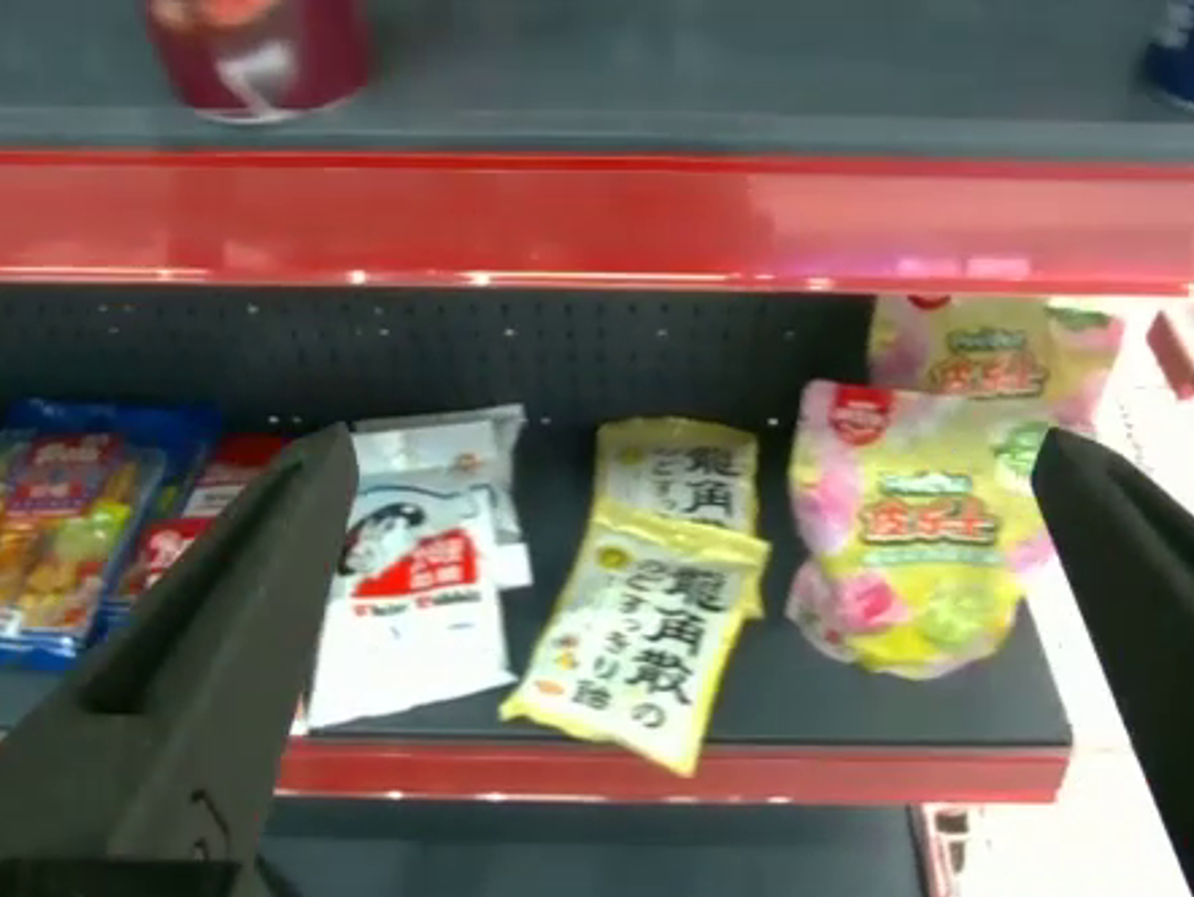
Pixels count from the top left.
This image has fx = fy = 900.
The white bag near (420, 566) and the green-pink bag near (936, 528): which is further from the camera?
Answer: It would be the white bag.
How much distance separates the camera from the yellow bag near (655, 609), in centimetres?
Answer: About 62.9 cm.
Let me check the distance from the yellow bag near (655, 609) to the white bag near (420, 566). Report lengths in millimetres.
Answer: I'd say 169 mm.
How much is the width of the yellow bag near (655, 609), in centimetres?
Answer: I'd put it at 12.3 cm.
